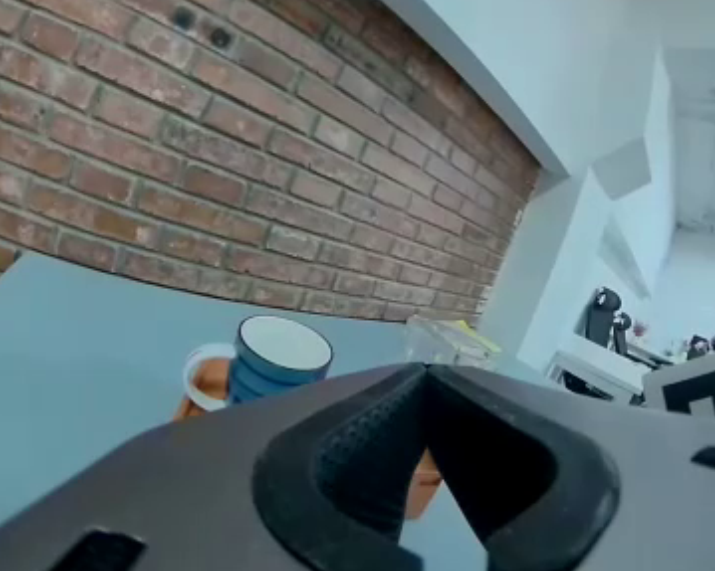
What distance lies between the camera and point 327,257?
0.666 metres

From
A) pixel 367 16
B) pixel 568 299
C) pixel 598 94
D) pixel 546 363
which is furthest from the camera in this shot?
pixel 546 363

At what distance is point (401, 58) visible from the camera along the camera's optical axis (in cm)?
53.1

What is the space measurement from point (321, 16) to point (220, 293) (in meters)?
0.559

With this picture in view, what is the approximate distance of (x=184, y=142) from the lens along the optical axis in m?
0.442

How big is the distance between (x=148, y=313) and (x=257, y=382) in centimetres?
34.4

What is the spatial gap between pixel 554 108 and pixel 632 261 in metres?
2.120

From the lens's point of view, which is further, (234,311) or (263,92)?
(234,311)

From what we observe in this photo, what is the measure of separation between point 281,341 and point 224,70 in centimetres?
45.9

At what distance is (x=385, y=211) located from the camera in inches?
27.10

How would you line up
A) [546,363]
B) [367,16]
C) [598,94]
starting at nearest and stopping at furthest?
[367,16], [598,94], [546,363]

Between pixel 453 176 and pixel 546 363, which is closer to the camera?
pixel 453 176

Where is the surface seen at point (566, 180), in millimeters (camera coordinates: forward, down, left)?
(848, -351, -727)

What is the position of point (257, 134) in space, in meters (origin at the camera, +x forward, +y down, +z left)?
(0.490, -0.259, 0.185)

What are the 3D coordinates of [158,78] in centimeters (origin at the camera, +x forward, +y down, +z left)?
(37.7, -30.2, 33.1)

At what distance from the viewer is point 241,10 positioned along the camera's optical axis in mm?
374

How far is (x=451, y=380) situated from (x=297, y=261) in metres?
0.564

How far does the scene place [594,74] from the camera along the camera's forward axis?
0.674m

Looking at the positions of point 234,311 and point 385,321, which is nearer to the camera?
point 234,311

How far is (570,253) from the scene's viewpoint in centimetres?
90.8

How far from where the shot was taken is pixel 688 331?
283.8 cm

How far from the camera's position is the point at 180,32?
1.165 ft

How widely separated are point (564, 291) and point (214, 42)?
1.271 m
